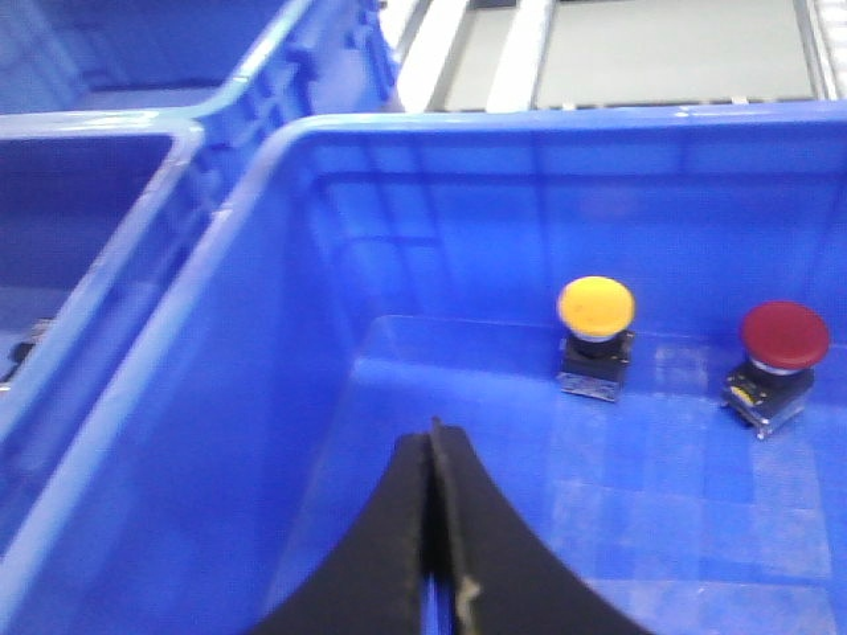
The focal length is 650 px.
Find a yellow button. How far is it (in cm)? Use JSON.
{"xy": [596, 304], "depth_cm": 32.6}
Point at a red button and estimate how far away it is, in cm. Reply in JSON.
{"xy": [784, 334], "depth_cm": 29.7}
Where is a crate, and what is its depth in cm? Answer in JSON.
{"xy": [372, 285], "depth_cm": 42.2}
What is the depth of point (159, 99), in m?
0.721
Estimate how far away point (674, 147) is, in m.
0.293
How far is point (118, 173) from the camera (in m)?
0.399
